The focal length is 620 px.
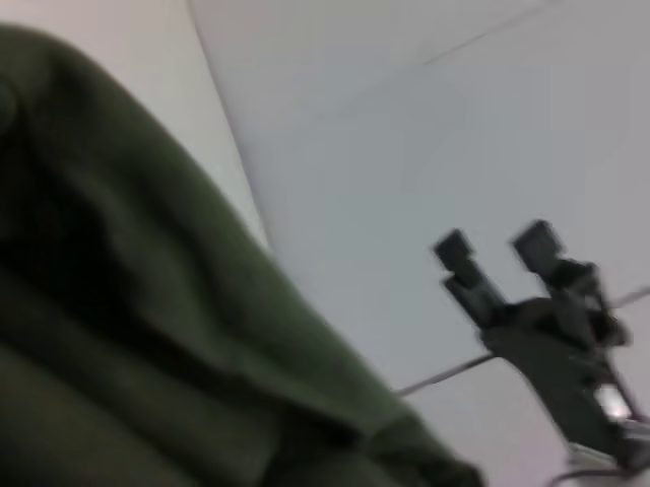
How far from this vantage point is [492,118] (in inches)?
30.68

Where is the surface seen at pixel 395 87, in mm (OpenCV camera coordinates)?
(103, -216, 834)

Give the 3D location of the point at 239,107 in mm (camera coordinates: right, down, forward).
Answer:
(-114, -204, 893)

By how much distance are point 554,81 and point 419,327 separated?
35.1 cm

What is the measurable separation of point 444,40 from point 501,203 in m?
0.25

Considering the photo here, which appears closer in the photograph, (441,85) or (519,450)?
(519,450)

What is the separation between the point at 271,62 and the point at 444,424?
21.86 inches

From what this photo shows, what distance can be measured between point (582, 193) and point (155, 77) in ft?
1.59

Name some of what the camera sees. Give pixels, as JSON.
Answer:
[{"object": "shirt", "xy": [131, 334]}]

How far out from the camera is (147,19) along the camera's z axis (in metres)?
0.68

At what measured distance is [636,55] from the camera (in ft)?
2.48

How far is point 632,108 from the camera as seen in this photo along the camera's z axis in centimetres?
73.4

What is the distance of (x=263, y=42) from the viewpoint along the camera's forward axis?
0.92m

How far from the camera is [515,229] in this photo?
0.72 metres

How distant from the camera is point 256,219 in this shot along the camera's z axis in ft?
2.54

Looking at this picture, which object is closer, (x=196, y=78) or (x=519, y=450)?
(x=519, y=450)

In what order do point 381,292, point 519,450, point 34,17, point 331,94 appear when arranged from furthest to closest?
point 331,94 → point 381,292 → point 519,450 → point 34,17

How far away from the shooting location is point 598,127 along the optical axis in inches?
29.03
